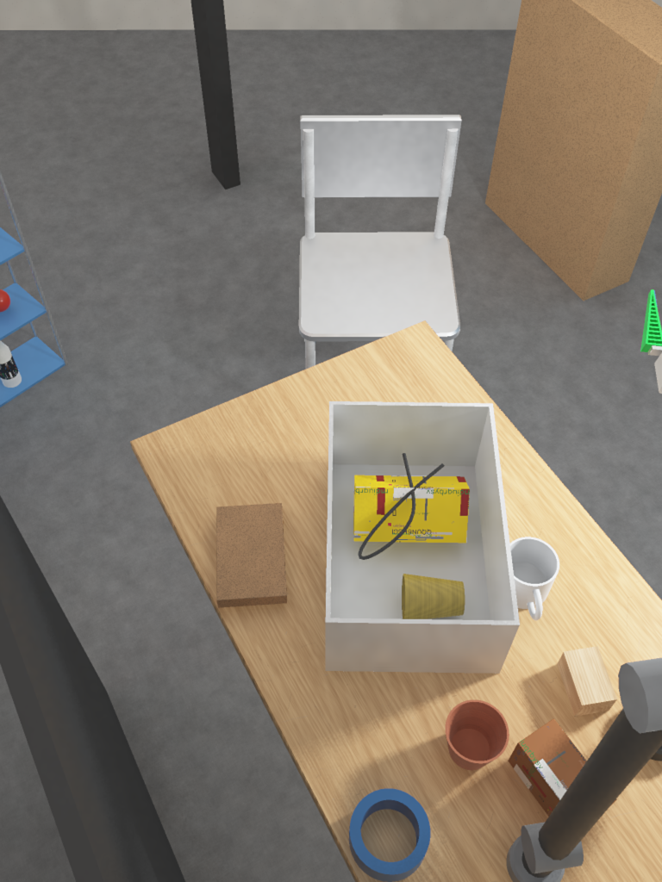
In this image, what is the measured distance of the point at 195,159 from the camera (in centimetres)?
357.6

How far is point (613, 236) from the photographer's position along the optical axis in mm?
2900

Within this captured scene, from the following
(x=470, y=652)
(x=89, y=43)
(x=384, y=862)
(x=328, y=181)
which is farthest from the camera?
(x=89, y=43)

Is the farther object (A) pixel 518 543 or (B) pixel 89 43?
(B) pixel 89 43

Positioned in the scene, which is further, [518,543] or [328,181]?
[328,181]

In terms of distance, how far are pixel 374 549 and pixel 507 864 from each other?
1.638 ft

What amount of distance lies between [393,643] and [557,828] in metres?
0.34

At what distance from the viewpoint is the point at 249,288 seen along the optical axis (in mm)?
3143

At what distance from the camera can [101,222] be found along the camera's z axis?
3346mm

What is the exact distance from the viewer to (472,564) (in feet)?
4.69

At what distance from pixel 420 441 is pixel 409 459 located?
5.5 cm

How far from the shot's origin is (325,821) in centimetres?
121.4

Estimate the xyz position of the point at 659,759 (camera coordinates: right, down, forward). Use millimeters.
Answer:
(459, 445, 1241)

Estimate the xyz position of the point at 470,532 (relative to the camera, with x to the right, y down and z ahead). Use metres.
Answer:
(0.230, 0.151, 1.466)

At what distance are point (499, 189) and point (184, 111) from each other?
141.5cm

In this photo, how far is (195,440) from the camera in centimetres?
157.8

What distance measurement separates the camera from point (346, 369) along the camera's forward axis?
167.9cm
